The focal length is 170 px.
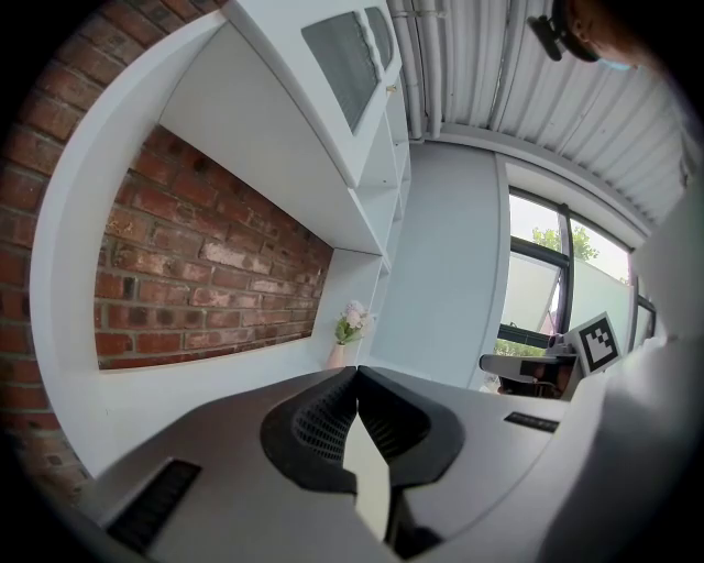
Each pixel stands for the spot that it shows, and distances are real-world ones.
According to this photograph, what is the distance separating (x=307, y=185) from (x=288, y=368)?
0.584 meters

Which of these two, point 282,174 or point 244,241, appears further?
point 244,241

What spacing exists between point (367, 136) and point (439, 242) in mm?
1088

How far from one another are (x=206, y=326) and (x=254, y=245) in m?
0.270

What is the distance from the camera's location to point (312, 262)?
764 mm

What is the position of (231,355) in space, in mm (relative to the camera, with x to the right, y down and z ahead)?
(-334, 198, 366)

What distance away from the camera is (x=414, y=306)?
115.0cm

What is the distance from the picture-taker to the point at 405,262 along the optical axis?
3.976 ft

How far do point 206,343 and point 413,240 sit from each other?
1315 millimetres

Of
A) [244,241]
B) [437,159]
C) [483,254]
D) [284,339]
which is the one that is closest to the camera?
[244,241]

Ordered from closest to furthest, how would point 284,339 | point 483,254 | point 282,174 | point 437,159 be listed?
point 282,174 < point 284,339 < point 483,254 < point 437,159

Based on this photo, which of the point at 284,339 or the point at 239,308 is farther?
the point at 284,339

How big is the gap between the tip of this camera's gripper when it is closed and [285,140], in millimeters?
287

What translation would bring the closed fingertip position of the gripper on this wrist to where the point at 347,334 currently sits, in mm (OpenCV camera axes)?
(-37, 131, 459)

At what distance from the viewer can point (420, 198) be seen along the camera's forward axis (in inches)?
49.19

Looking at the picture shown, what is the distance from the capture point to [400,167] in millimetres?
688

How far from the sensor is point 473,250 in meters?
1.078

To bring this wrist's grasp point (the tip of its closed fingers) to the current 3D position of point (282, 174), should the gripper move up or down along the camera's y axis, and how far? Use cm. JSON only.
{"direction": "up", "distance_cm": 26.1}

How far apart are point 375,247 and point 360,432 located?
0.577 meters

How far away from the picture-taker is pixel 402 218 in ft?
3.127

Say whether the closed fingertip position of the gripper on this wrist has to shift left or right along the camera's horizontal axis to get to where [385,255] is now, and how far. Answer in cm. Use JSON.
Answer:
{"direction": "right", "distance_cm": 12.3}

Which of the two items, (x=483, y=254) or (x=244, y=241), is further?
(x=483, y=254)

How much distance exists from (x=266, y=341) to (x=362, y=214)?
1.866 feet

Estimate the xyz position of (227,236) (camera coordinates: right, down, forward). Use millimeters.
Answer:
(-338, -121, 367)

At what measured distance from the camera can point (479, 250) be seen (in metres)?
1.066

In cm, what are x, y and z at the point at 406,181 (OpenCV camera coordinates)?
(33.9, -66.8, 97.7)

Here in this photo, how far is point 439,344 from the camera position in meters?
1.060
